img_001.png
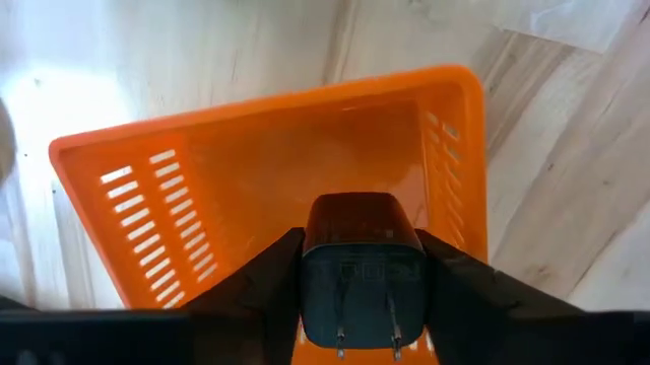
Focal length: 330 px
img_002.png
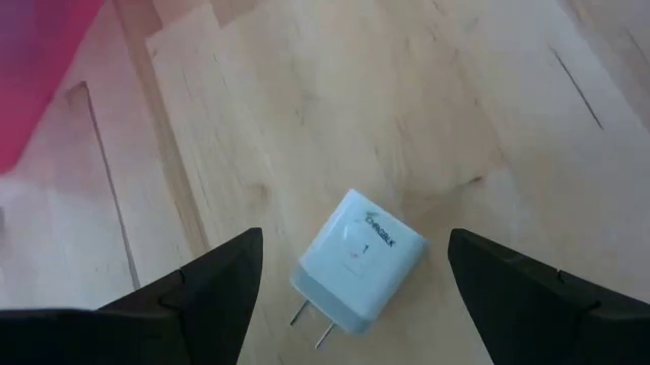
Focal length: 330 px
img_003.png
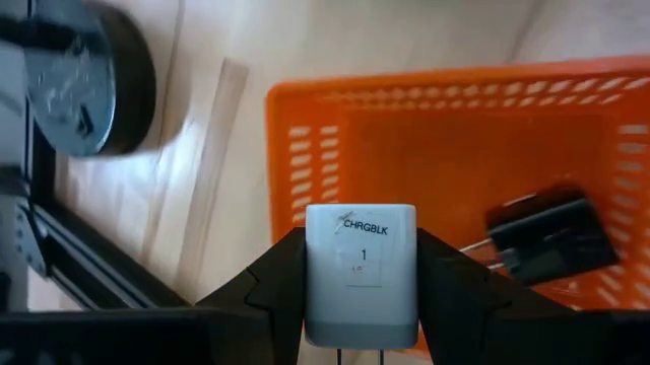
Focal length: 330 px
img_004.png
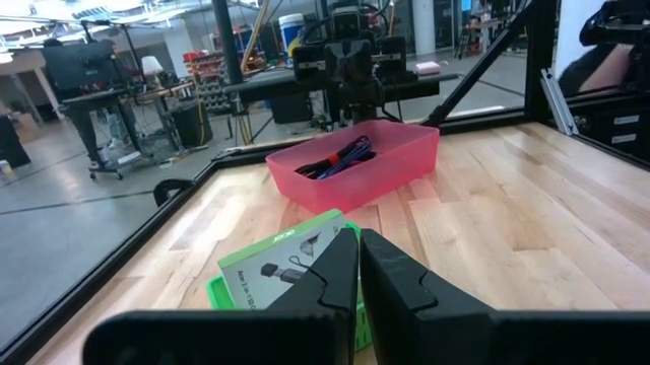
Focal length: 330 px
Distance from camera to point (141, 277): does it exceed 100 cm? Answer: No.
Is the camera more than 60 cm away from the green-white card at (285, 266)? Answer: No.
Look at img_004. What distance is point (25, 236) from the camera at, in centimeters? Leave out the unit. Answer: 231.3
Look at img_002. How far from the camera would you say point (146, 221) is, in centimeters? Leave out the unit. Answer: 16.4
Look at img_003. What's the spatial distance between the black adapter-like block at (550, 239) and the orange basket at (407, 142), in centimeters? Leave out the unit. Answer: 8.7
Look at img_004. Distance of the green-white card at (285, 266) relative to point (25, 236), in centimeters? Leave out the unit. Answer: 294.1
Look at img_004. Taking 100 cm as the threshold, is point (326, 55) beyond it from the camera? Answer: No.
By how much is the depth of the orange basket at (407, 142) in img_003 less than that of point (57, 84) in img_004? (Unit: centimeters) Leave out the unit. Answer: 271.9
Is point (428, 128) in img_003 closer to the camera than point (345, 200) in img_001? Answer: No.
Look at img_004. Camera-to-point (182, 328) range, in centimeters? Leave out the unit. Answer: 3.5
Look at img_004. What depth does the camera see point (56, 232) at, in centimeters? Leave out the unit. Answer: 227.7
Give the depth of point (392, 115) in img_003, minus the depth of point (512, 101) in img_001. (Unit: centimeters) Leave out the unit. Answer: 3.6
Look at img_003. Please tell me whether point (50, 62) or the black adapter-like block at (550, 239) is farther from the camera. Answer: point (50, 62)
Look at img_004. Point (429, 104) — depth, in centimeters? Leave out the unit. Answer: 108.5
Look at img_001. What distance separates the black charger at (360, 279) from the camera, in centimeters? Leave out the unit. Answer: 8.0
